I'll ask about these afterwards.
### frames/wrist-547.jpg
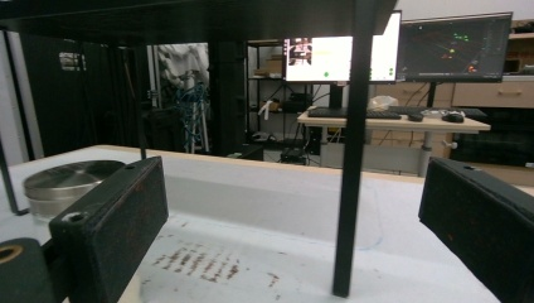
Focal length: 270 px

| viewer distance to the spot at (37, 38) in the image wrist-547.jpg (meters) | 1.6 |
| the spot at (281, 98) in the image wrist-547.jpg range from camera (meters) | 3.3 |
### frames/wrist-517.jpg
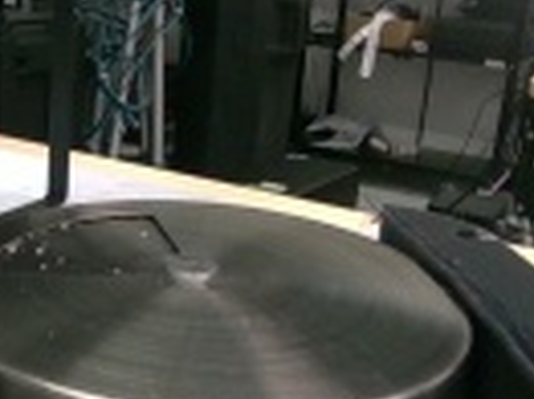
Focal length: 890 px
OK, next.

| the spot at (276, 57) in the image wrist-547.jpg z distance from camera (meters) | 3.1 |
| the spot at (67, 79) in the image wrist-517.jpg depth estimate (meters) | 0.4 |
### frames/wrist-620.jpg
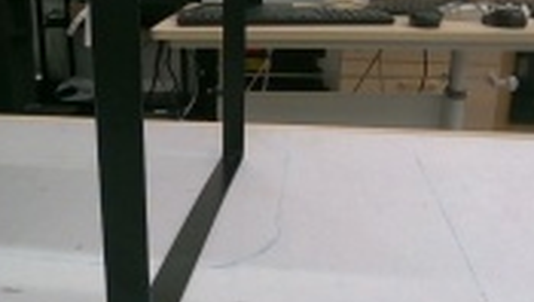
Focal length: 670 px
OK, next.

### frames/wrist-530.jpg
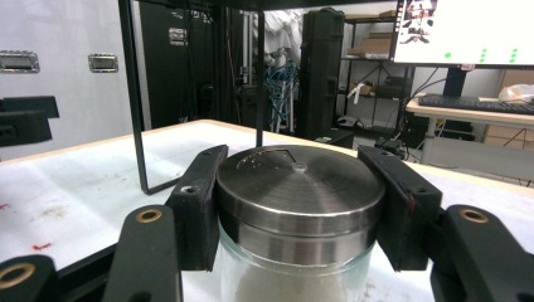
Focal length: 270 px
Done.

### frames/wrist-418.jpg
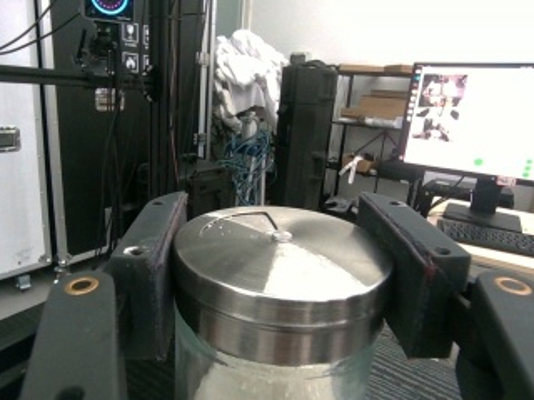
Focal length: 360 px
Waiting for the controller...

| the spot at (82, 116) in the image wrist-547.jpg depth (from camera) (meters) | 1.8 |
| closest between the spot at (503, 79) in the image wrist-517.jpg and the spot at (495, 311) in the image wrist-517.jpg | spot at (495, 311) in the image wrist-517.jpg |
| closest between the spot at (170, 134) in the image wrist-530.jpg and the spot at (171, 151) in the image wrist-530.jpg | spot at (171, 151) in the image wrist-530.jpg |
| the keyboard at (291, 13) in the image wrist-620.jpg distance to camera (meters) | 1.4 |
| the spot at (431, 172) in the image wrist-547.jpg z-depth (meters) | 0.1 |
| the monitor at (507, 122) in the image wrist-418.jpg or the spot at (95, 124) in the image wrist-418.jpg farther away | spot at (95, 124) in the image wrist-418.jpg |
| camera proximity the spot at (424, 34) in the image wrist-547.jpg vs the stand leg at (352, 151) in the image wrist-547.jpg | stand leg at (352, 151) in the image wrist-547.jpg |
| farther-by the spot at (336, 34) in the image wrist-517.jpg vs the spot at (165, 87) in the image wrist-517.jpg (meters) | 0.6 |
